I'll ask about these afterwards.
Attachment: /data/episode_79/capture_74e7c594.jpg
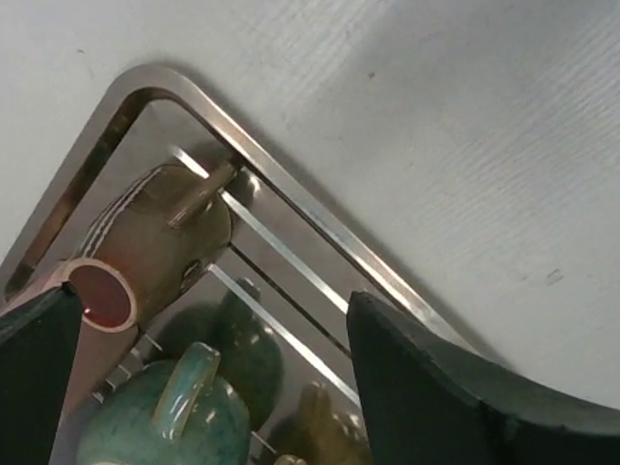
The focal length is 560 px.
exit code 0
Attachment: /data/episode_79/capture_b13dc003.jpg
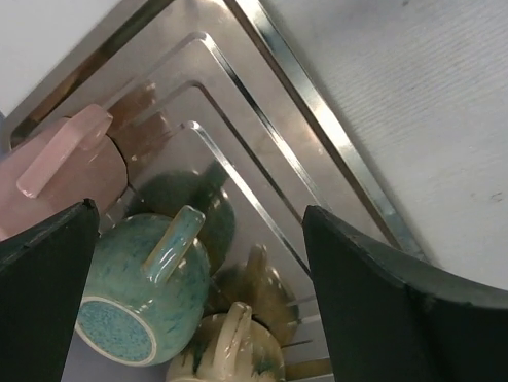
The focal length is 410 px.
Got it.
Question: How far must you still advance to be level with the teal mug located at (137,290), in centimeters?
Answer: 2.4

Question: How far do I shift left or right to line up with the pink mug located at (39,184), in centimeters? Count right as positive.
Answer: -10.1

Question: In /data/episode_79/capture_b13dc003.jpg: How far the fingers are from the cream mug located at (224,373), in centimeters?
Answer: 20.6

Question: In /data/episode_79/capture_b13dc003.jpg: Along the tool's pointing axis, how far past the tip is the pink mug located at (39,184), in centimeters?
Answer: 6.5

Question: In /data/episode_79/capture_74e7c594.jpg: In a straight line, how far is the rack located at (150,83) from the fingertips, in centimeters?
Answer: 17.1

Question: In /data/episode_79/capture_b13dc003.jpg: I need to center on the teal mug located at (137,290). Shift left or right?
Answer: left

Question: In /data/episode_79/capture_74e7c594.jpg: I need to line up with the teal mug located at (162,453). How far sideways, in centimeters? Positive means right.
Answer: -3.4

